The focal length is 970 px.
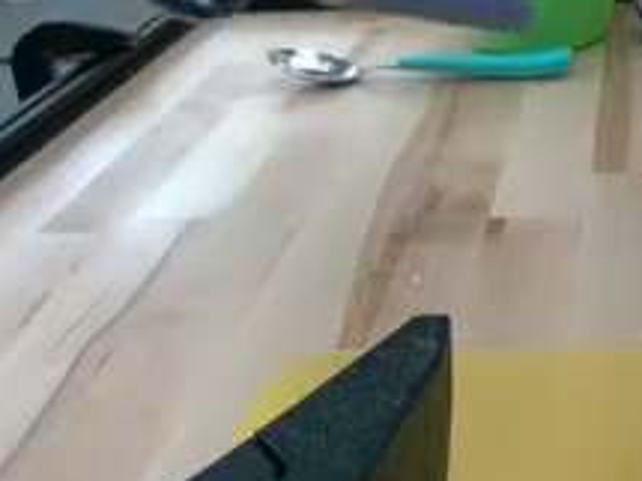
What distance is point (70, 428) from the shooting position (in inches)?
14.60

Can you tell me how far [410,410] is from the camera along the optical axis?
0.084 m

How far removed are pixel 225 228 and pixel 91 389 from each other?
0.118m

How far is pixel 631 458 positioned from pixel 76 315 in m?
0.254

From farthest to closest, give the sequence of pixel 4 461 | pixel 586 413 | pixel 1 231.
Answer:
pixel 1 231
pixel 4 461
pixel 586 413

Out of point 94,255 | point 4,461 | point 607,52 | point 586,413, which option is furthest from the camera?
point 607,52

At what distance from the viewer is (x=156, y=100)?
0.655 metres

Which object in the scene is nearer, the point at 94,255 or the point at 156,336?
the point at 156,336

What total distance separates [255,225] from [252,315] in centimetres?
7.7

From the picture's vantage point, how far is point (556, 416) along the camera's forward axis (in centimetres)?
27.1

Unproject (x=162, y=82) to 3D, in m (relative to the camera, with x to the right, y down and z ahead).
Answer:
(-0.103, -0.107, 0.682)

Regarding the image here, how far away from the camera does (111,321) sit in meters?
0.430

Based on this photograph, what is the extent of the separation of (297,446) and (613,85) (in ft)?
1.728

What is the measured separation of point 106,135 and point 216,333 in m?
0.241

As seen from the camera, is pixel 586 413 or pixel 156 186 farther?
pixel 156 186

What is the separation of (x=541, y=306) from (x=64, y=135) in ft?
1.143

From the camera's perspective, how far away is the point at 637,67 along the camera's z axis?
1.896ft

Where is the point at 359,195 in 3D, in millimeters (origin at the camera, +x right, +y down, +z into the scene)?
(21, -23, 491)

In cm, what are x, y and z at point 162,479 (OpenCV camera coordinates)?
(-4.9, 7.8, 33.9)

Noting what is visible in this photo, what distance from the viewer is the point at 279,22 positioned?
2.505 feet

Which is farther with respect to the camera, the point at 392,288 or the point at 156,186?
the point at 156,186

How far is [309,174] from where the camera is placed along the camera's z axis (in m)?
0.521

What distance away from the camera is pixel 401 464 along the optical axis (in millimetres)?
82
